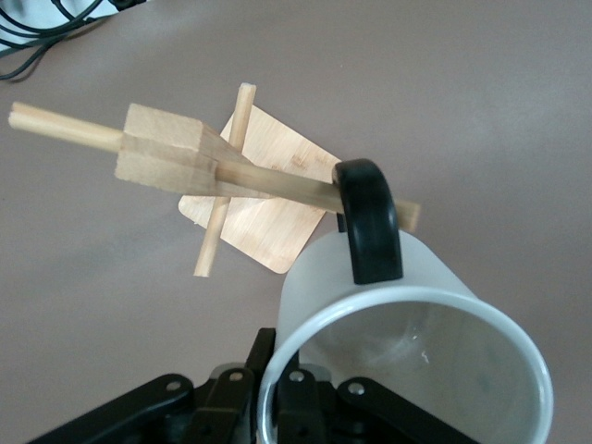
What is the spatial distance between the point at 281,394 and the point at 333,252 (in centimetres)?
6.0

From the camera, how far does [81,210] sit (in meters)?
0.454

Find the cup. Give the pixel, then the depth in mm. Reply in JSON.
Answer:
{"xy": [407, 362], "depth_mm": 189}

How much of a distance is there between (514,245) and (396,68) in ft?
0.891

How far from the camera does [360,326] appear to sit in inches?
7.66

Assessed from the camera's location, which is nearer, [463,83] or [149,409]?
[149,409]

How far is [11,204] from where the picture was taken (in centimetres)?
45.4

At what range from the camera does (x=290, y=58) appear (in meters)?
0.447

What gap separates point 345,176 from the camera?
0.118 meters

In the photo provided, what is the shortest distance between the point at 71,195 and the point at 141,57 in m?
0.196

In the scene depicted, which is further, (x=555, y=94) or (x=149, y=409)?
(x=555, y=94)

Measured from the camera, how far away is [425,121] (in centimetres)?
45.1

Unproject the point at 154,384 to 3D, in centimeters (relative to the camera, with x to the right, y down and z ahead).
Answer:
(-4.5, 5.0, 11.2)

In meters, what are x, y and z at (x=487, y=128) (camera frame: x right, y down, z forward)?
(0.240, -0.124, 0.452)

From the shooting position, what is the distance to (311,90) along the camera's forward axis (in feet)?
1.473

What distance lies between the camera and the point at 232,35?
1.463 ft

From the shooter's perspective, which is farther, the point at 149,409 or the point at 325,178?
the point at 325,178

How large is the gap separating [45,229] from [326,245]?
448mm
